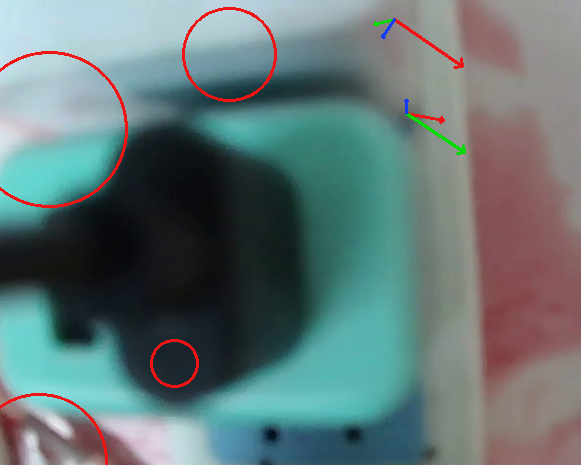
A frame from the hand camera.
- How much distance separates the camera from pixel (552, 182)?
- 11.7 centimeters
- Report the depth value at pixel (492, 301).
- 12.0 centimeters
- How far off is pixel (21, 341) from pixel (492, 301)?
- 9.1 centimeters
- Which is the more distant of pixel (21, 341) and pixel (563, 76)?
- pixel (563, 76)
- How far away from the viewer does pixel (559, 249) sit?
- 11.7 centimeters
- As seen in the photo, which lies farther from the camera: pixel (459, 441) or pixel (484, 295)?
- pixel (484, 295)
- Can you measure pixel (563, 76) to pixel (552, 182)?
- 2.1 centimeters
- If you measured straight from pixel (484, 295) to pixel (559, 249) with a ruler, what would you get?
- 1.7 centimeters
